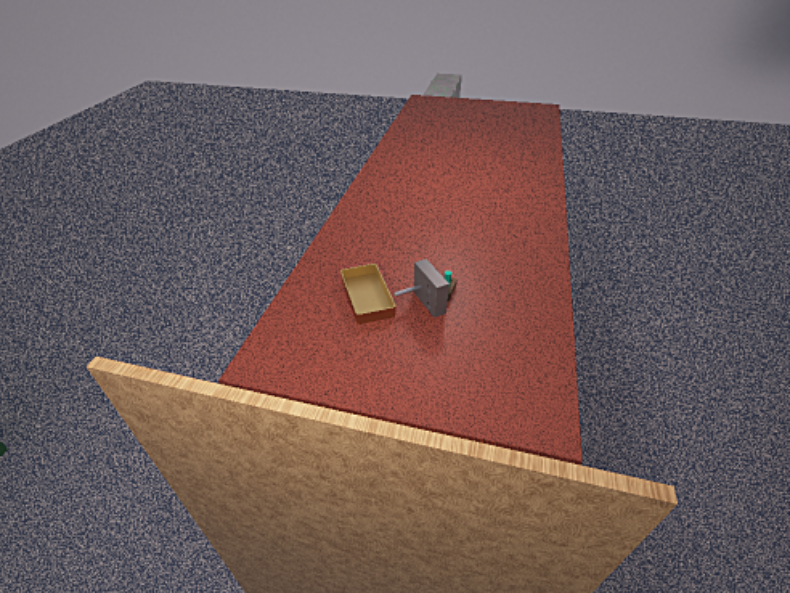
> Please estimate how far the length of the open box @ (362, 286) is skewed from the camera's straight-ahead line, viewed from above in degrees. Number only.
18
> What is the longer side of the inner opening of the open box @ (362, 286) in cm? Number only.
18
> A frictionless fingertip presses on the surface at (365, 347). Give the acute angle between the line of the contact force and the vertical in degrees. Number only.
0
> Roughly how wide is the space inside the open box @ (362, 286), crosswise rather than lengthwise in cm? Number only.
9
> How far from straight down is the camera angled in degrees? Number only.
49
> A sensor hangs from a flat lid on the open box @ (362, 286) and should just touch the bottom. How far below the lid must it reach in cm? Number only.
3
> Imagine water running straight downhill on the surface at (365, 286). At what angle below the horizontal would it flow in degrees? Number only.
0
